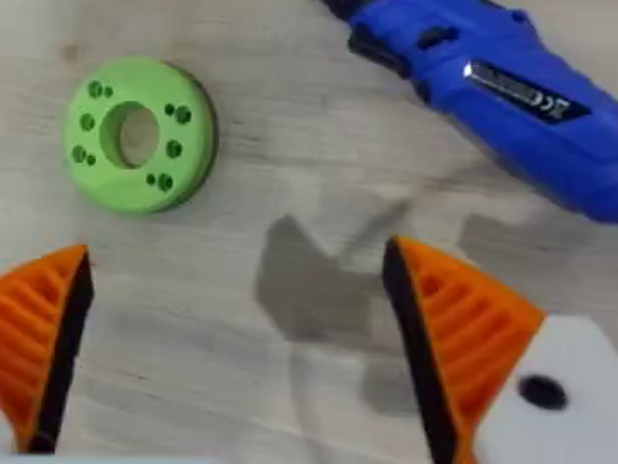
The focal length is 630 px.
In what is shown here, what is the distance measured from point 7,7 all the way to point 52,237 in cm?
15.0

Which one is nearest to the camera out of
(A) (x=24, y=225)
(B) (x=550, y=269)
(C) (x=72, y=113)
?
(B) (x=550, y=269)

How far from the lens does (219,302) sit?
14.09 inches

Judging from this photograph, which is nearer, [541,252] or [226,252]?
[541,252]

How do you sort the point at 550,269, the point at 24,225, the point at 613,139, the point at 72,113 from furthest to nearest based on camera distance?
1. the point at 24,225
2. the point at 72,113
3. the point at 550,269
4. the point at 613,139

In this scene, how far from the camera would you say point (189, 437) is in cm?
36.7

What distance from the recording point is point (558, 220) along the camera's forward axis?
12.56 inches

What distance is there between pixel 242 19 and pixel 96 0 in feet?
0.311

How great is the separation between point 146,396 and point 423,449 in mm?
162

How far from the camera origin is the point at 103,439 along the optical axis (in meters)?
0.380

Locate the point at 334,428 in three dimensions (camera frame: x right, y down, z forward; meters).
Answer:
(0.013, 0.108, 0.348)

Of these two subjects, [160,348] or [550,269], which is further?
[160,348]

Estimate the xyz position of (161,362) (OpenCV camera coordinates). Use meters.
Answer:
(-0.088, 0.078, 0.368)

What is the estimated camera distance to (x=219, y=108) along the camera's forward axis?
35.1cm

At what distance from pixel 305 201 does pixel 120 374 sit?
0.515ft

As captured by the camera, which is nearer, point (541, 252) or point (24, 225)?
point (541, 252)

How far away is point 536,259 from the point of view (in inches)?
12.69

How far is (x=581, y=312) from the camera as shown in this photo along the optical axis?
319 millimetres

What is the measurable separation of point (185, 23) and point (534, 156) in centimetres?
20.1

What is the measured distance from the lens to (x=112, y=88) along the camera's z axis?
0.344 meters

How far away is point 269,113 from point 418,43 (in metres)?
0.093

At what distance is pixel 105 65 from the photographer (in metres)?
0.345

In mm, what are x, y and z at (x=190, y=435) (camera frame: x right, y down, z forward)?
(-70, 121, 366)
